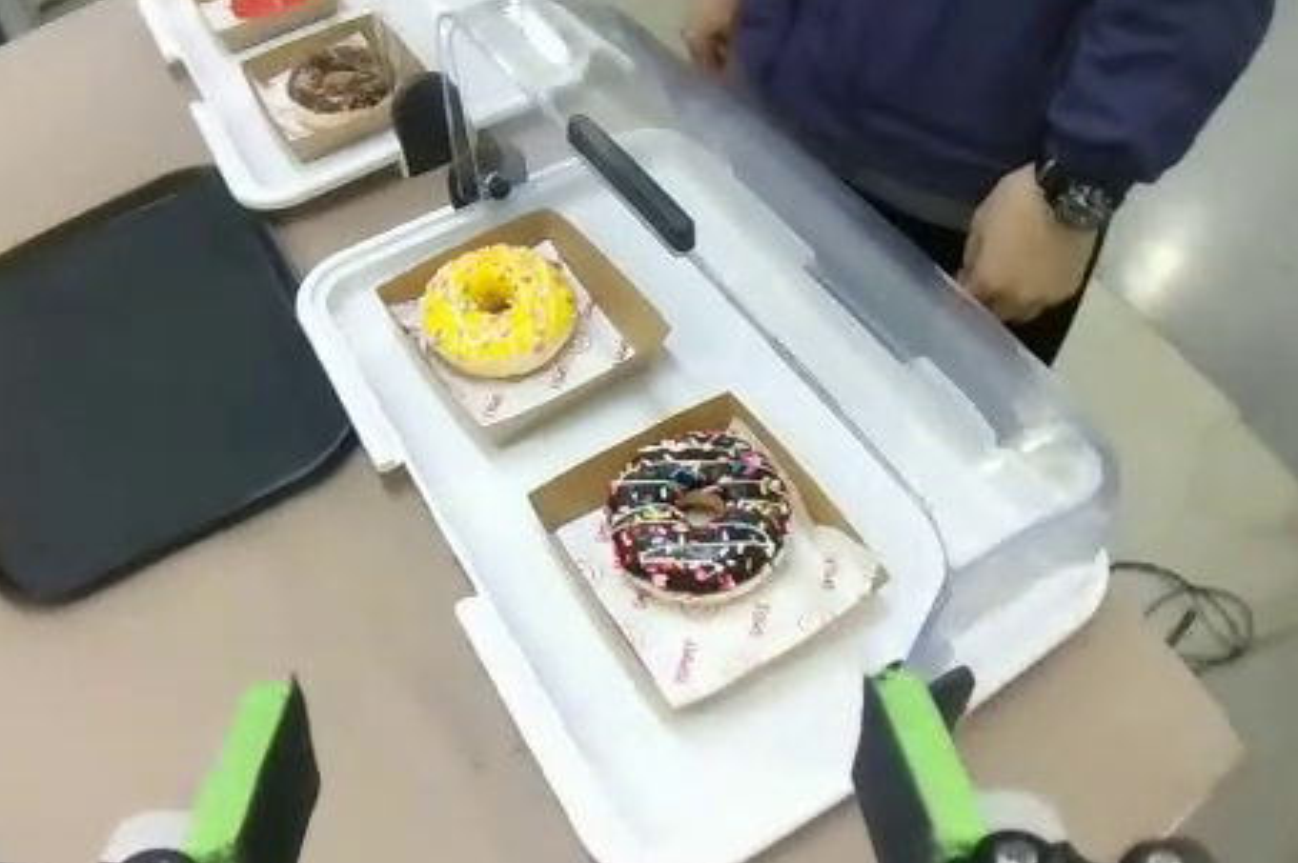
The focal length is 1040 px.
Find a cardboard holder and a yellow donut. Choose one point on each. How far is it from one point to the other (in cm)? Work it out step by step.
Cardboard holder: at (616, 295), depth ≈ 62.0 cm
Yellow donut: at (501, 301), depth ≈ 63.7 cm
Offset in the image plane ≈ 6.9 cm
Depth offset = 63.7 - 62.0 = 1.7 cm
Straight-line distance = sqrt(offset in the image plane^2 + depth offset^2) = sqrt(6.9^2 + 1.7^2) = 7.1 cm
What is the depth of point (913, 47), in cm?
63.7
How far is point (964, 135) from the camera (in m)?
0.660
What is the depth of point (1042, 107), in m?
0.613
